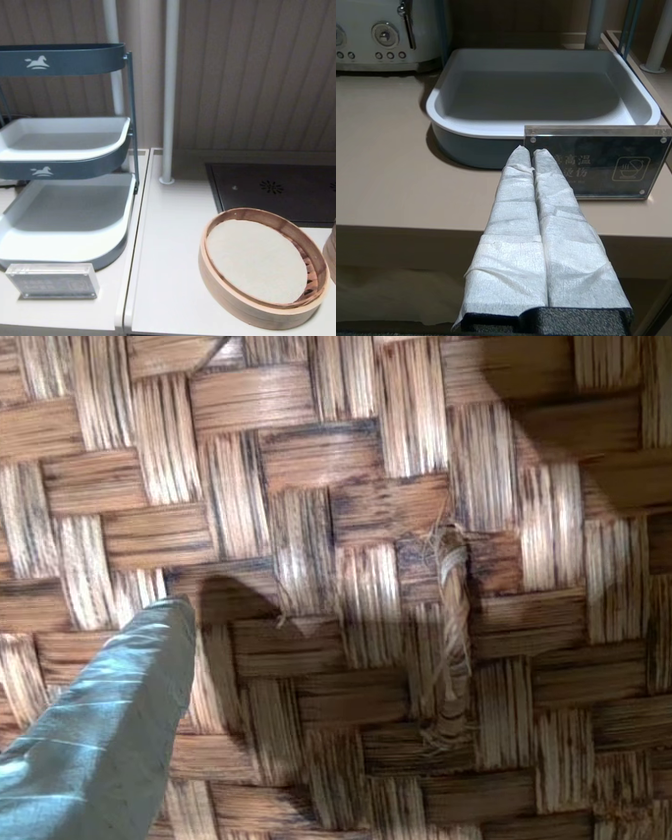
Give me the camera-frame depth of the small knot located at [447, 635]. 13.5 centimetres
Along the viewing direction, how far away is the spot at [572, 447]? 12.3 centimetres
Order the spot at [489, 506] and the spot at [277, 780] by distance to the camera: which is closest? The spot at [489, 506]
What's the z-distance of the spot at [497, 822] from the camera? 14.5 centimetres
